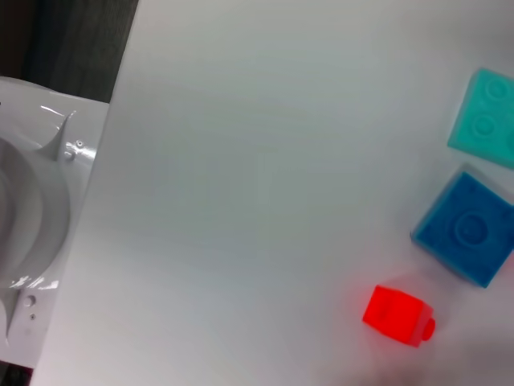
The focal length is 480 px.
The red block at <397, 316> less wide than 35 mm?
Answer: Yes.
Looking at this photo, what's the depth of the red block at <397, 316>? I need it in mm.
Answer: Estimated at 162 mm.
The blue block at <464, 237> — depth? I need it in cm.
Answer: It's about 18.5 cm away.
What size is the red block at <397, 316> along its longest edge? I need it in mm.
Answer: 25 mm.
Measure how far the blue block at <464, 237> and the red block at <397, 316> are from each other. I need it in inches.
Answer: I'd say 1.8 in.
